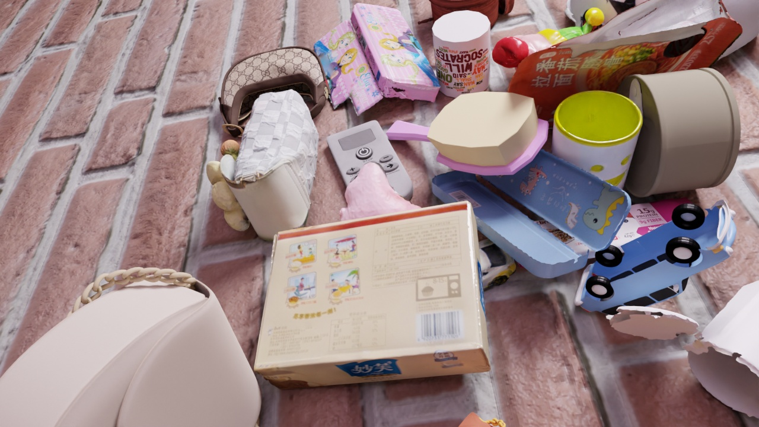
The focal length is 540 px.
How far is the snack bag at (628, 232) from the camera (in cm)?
56.0
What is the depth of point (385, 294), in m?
0.491
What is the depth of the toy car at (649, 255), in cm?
47.2
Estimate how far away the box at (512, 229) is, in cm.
56.6
